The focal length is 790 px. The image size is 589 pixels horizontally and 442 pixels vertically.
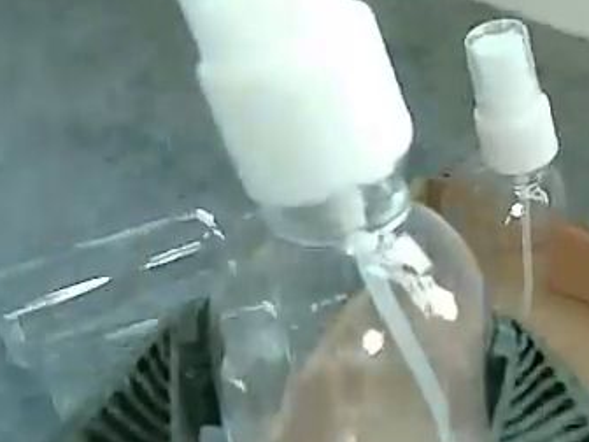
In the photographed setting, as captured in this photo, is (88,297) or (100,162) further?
(100,162)

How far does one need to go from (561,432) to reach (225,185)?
0.943 feet

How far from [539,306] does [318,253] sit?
0.238 metres

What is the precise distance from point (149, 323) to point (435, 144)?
6.23 inches

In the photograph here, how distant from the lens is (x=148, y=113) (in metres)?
0.400

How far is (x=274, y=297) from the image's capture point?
10.5cm

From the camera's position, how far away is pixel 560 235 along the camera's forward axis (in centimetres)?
29.9

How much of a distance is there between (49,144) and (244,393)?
12.11 inches

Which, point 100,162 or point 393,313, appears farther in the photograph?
point 100,162

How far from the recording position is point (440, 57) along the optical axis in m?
0.419

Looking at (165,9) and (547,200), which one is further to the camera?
(165,9)

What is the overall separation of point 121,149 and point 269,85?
31.0 cm

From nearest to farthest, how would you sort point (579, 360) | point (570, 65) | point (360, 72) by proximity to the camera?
point (360, 72)
point (579, 360)
point (570, 65)

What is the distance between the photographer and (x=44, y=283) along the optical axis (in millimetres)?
342

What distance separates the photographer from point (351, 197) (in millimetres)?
95

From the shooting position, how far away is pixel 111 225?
359 millimetres

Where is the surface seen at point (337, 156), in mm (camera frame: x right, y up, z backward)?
(5, 7, -91)

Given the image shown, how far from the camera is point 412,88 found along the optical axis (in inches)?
15.94

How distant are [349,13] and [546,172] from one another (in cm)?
16.3

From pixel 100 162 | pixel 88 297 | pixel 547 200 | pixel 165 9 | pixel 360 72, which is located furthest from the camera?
pixel 165 9

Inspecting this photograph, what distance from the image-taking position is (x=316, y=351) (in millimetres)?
104

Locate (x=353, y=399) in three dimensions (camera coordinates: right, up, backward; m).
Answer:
(0.008, -0.024, -0.106)

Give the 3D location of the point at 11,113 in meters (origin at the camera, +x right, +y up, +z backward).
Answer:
(-0.138, 0.053, -0.404)
